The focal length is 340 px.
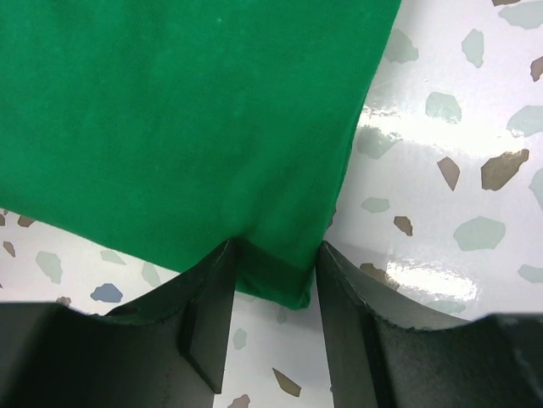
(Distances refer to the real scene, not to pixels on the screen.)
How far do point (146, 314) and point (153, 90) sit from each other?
0.356ft

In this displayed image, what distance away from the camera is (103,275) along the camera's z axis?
17.7 centimetres

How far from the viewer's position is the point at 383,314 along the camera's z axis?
0.070 metres

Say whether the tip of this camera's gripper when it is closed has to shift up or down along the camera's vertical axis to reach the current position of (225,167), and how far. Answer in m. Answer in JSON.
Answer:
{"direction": "up", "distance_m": 0.036}

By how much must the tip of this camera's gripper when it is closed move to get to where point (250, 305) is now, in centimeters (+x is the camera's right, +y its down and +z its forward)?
(-1.2, 2.9, 1.4)

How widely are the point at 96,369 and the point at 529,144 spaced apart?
0.156m

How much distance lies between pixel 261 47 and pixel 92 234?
11.8 centimetres

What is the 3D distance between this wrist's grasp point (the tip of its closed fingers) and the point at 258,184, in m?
0.030

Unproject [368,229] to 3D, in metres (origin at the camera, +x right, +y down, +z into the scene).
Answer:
(0.040, 0.009, 0.146)

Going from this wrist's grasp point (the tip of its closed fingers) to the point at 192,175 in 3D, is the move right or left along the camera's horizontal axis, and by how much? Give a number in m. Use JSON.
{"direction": "left", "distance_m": 0.037}

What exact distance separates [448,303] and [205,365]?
10.9 centimetres

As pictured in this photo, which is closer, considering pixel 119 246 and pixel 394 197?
pixel 394 197

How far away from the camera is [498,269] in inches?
5.43

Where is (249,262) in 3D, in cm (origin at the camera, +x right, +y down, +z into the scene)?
(-1.3, 2.4, 15.2)

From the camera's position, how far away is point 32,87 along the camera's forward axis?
153 mm

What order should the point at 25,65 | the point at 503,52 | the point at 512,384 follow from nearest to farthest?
1. the point at 512,384
2. the point at 503,52
3. the point at 25,65

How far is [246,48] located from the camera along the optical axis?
0.134 m

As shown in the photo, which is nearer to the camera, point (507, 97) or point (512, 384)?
point (512, 384)

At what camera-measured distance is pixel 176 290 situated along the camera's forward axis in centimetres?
9.0

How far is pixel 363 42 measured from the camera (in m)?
0.127

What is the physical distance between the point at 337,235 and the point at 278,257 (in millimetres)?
28

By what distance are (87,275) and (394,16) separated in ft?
0.627

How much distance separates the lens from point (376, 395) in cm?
6.7

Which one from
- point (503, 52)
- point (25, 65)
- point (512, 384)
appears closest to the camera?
point (512, 384)

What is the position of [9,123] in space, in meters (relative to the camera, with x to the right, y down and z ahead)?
(-0.128, -0.041, 0.158)

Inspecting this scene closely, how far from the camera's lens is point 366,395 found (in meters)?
0.071
